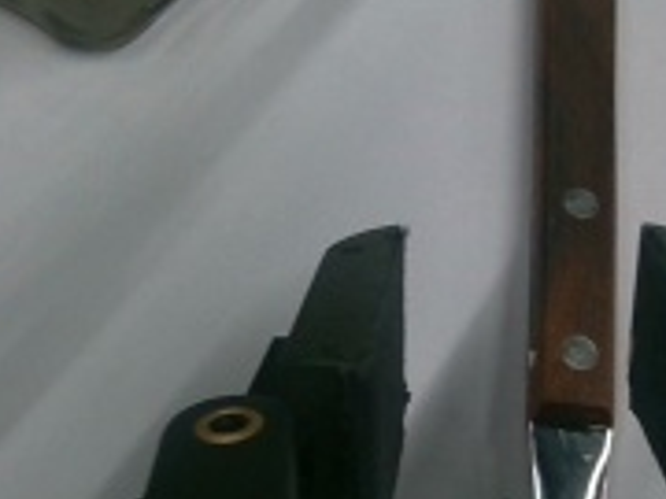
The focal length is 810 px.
| larger camera distance the fork at (571, 279) or point (427, 60) | point (427, 60) |
| point (116, 419) camera distance | 13cm |
| point (64, 267) camera distance | 14cm |
| range to point (20, 157) | 15cm |
| point (201, 123) depth from viewpoint | 15cm |
| point (20, 157) to the fork at (571, 279) straight line | 10cm |
| depth excess of point (234, 316) over point (323, 426) | 6cm |
| spatial distance point (201, 123) to point (64, 267) | 4cm |
